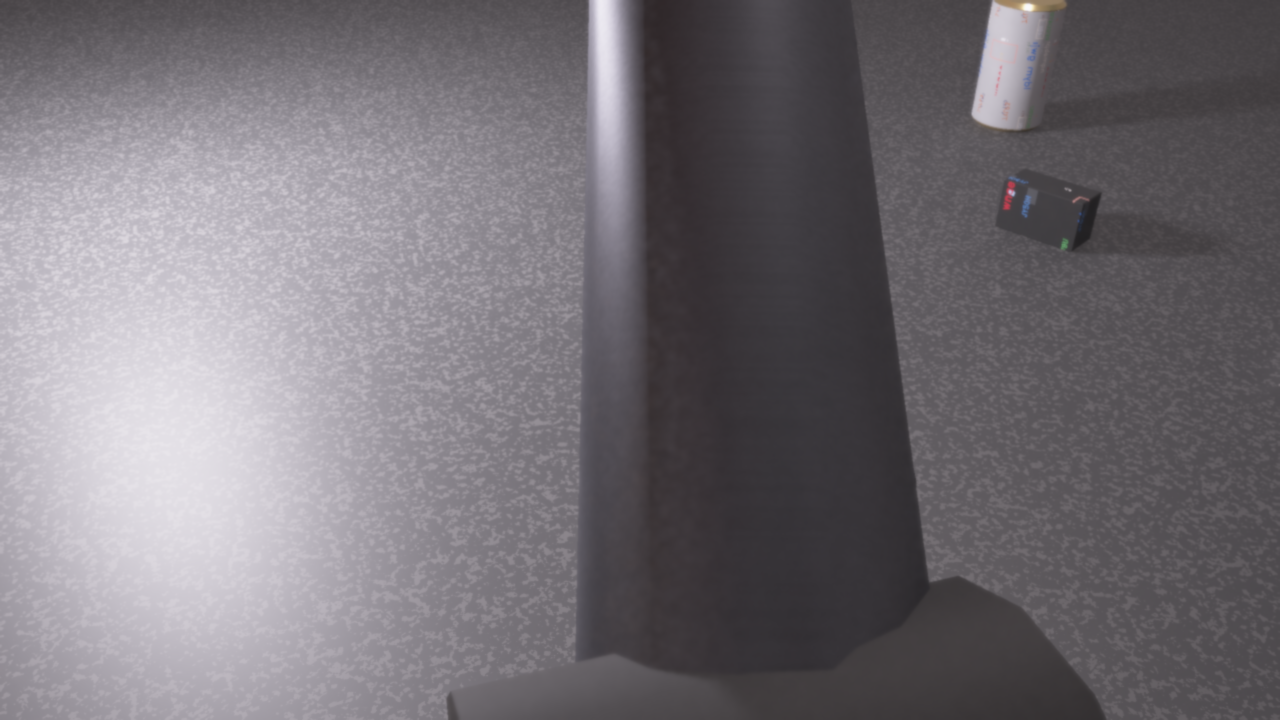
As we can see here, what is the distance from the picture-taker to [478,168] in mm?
984

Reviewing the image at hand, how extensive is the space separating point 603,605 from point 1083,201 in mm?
778

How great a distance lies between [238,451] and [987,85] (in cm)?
77.8

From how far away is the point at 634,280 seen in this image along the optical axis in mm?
187

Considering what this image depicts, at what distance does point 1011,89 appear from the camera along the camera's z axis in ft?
3.459

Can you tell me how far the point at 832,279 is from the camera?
0.183 meters

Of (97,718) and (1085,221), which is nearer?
(97,718)

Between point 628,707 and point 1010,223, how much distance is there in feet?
2.690

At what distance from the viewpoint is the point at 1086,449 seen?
25.64 inches

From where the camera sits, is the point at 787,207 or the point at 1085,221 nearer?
the point at 787,207

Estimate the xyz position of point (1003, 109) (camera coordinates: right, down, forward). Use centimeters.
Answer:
(34.9, -24.0, 106.6)

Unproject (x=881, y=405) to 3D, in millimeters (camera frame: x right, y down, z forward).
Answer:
(38, 7, 177)

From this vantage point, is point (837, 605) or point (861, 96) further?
point (861, 96)

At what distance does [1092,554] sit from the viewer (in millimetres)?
575

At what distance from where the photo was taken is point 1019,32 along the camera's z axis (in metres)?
1.026

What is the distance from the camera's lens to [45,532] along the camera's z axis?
1.890 ft

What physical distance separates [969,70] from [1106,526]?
2.537 feet
